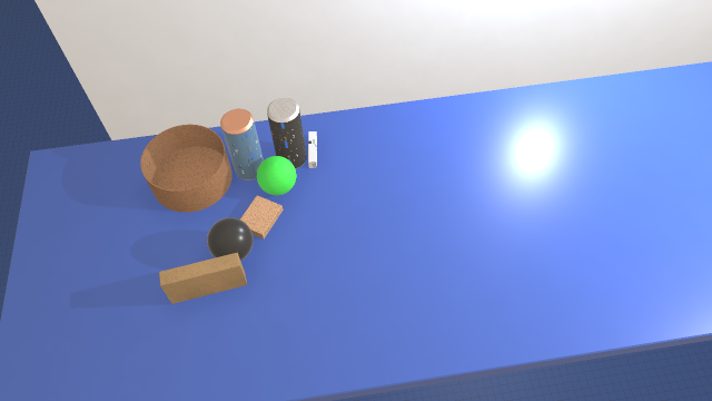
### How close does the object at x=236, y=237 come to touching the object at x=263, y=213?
1.0 centimetres

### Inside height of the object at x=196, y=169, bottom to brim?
5.8 centimetres

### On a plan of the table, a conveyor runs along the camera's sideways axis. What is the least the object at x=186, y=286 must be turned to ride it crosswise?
77 degrees

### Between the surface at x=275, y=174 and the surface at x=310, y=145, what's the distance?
11.5 centimetres

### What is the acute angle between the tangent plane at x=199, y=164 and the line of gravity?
90 degrees

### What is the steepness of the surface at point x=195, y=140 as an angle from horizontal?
88 degrees

